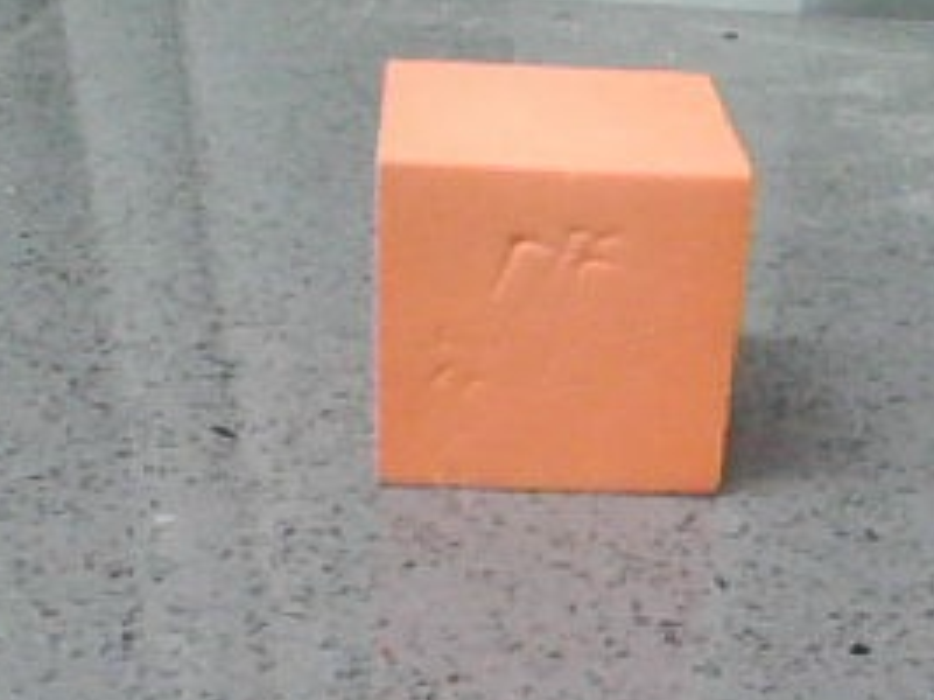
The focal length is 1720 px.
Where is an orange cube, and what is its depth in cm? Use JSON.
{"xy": [557, 278], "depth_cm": 28.5}
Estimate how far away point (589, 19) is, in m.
0.611
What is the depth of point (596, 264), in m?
0.284
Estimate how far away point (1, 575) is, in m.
0.277
